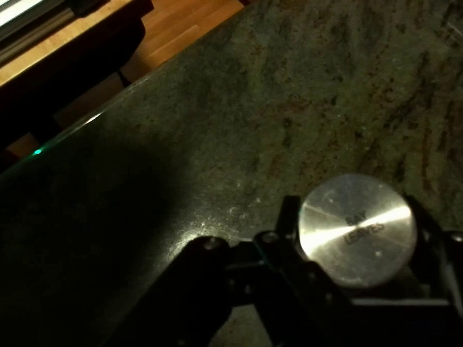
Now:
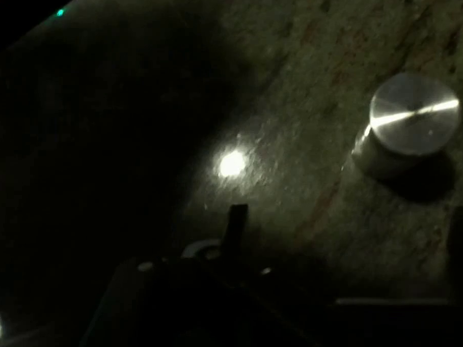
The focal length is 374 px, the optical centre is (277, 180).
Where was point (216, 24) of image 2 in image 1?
[187, 162]
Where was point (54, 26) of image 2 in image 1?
[25, 170]
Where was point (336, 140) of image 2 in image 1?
hidden
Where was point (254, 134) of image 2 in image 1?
hidden
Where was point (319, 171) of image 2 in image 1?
hidden
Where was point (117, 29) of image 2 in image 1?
[89, 170]
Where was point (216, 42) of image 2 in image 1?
[188, 179]
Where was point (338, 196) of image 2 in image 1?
hidden
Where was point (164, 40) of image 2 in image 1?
[136, 180]
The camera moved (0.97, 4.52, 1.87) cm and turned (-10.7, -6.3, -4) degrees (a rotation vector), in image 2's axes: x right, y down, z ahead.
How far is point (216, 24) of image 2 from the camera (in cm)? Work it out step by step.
Match in image 1: (187, 162)
Lens distortion: small
With the camera's turn undone = (187, 162) rotated by (10.7, 6.3, 4) degrees = (232, 87)
Disparity in y = 87 − 24 = 63 px
Pixels from centre = 87 − 180 = -93 px
Depth = (focal length × move down − pixels from centre × move ahead) / disparity = (374 × 4.52 − (-93) × 1.87) / 63 = (1690.48 − (-173.91)) / 63 = 1864.39 / 63 = 29.6 cm
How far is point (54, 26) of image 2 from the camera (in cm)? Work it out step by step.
Match in image 1: (25, 170)
Lens distortion: small
With the camera's turn undone = (25, 170) rotated by (10.7, 6.3, 4) degrees = (79, 86)
Disparity in y = 86 − 26 = 60 px
Pixels from centre = 86 − 180 = -94 px
Depth = (focal length × move down − pixels from centre × move ahead) / disparity = (374 × 4.52 − (-94) × 1.87) / 60 = (1690.48 − (-175.78)) / 60 = 1866.26 / 60 = 31.1 cm
